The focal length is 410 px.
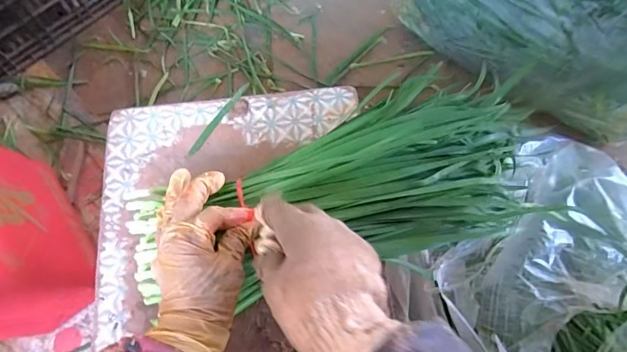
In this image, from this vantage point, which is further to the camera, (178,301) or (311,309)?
(178,301)

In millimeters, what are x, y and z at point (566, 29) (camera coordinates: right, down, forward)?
(342, -199, 556)

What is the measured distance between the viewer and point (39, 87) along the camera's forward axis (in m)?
0.81

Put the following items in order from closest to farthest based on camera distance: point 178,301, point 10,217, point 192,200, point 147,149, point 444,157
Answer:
point 178,301
point 192,200
point 444,157
point 147,149
point 10,217

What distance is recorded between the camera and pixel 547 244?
0.55 m

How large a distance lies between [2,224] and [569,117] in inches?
34.33

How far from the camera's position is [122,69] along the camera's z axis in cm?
82.8

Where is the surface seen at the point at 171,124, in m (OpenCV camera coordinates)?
(-0.177, -0.065, 0.512)

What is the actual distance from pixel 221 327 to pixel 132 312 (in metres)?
0.18

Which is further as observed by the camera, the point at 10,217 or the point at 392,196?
the point at 10,217

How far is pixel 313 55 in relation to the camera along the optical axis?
0.84m

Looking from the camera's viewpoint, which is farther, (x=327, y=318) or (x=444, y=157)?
(x=444, y=157)

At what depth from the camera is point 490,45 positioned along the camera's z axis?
65.7cm

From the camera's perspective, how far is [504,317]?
0.55m

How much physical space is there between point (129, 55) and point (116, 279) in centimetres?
55.2

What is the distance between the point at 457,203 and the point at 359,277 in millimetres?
182

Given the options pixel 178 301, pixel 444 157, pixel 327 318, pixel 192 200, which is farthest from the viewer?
pixel 444 157

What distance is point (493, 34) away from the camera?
0.63m

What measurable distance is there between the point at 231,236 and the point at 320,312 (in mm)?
128

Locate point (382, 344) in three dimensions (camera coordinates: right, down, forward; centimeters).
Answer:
(3.9, 9.6, 23.6)

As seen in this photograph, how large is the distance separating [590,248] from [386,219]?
34.7cm

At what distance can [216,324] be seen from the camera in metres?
0.31

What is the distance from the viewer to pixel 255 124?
0.51m
